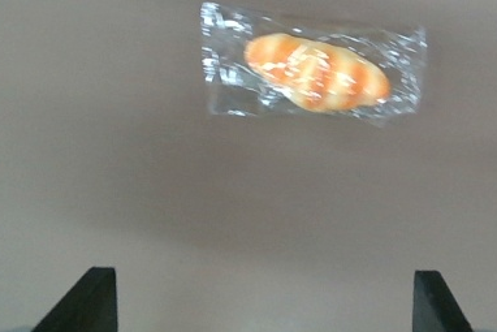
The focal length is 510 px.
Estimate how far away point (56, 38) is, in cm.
46.8
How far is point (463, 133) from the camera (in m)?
0.49
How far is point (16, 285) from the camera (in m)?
0.58
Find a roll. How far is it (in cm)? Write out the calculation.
Location: (315, 72)
Edge pixels: (246, 61), (389, 92)
Apparent span = sqrt((389 - 246)^2 + (92 - 61)^2) = 146 px
True span: about 13.1 cm
Distance = focal length * true span / apparent span = 510 * 13.1 / 146 = 45.8 cm
